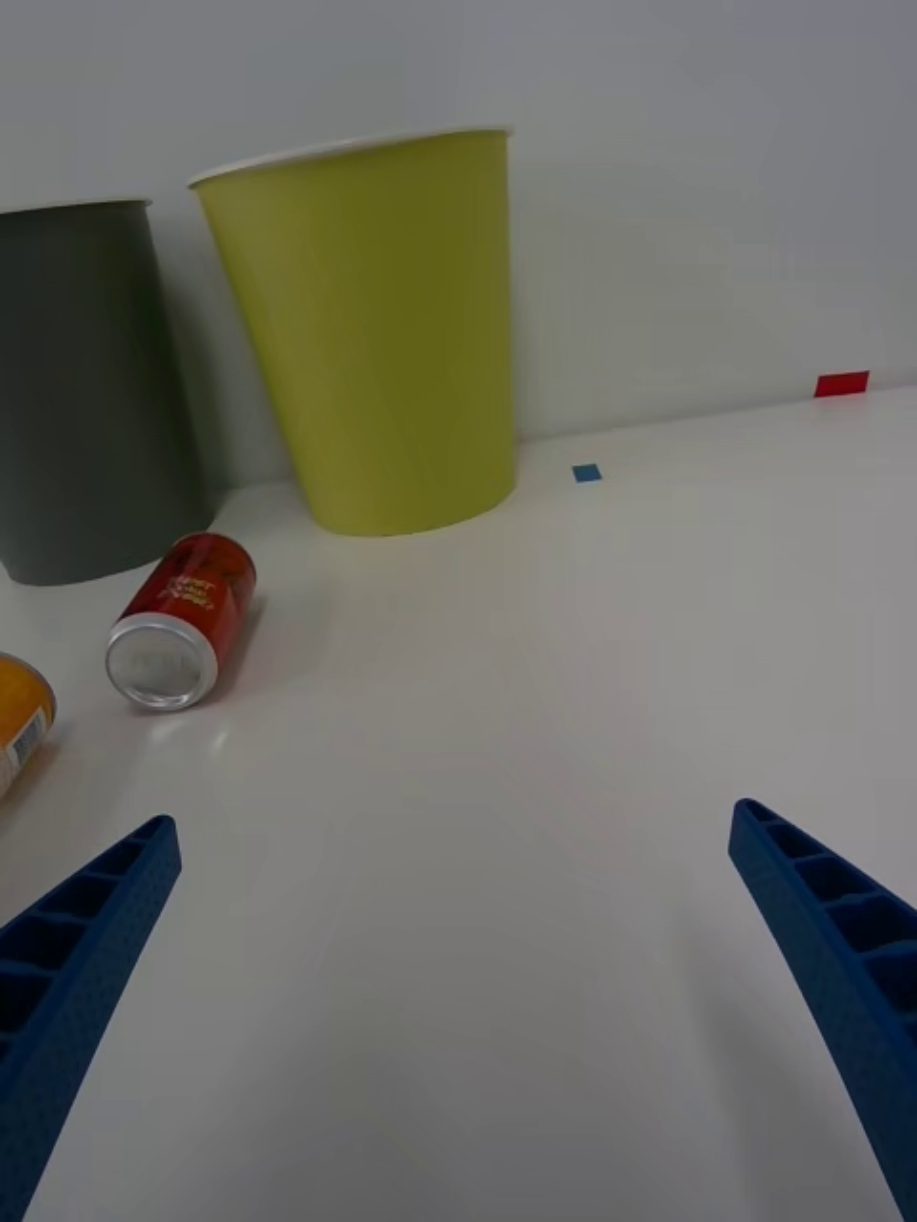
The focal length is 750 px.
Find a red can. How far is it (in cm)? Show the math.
Pixel: (180, 631)
Edges: (135, 596), (232, 645)
Span in pixels = √((232 - 135)² + (645 - 596)²) = 109 px
Real span ≈ 5.0 cm
Depth = focal length · real span / span in pixels = 750 · 5.0 / 109 = 34.4 cm
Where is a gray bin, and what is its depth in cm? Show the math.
Pixel: (96, 443)
Edges: (106, 201), (106, 573)
Span in pixels = 573 - 201 = 372 px
Real span ≈ 23.8 cm
Depth = focal length · real span / span in pixels = 750 · 23.8 / 372 = 48.0 cm
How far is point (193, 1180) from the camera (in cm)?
17.5
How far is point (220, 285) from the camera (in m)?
0.589
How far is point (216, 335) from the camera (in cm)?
60.9
